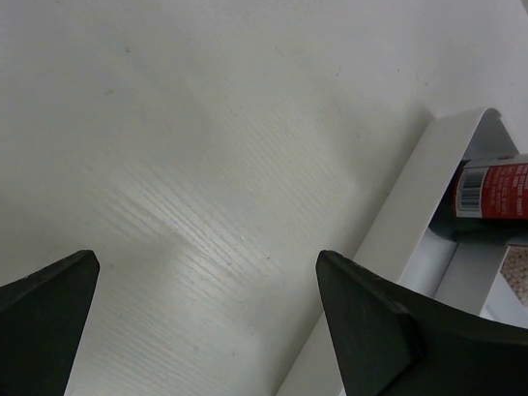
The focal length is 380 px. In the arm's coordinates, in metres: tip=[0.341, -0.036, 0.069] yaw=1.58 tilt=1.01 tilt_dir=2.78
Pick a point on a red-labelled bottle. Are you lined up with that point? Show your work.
Red-labelled bottle: pixel (487, 201)
Spot straight below the gripper: (155, 251)
Offset right in the image ≈ 0.211 m
Offset up in the image ≈ 0.027 m
Image right, in the arm's axes = (cos(yaw), sin(yaw)) = (cos(1.58), sin(1.58)) = (-0.009, 1.000)
Image up, in the arm's axes = (-sin(yaw), cos(yaw)) = (-1.000, -0.009)
Move = offset right * image right + offset up * image up = 0.211 * (-0.009, 1.000) + 0.027 * (-1.000, -0.009) = (-0.029, 0.211) m
Goal = tip + move = (0.341, -0.036) + (-0.029, 0.211) = (0.312, 0.175) m
Distance to move = sqrt((-0.029)^2 + 0.211^2) = 0.213 m
Lined up (within 0.02 m)? 0.213 >= 0.02, so no
